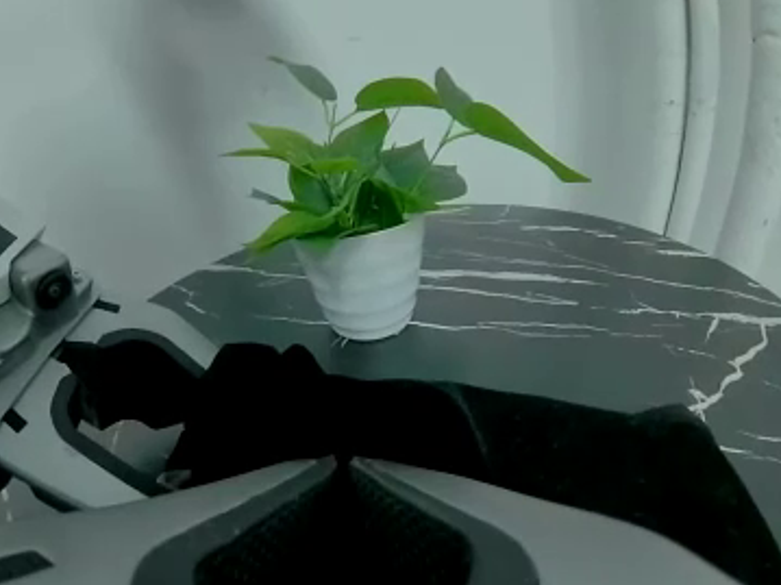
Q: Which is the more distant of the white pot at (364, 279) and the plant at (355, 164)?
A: The white pot
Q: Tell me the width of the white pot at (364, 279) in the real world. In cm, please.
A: 7.9 cm
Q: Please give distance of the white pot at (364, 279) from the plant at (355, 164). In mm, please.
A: 78 mm
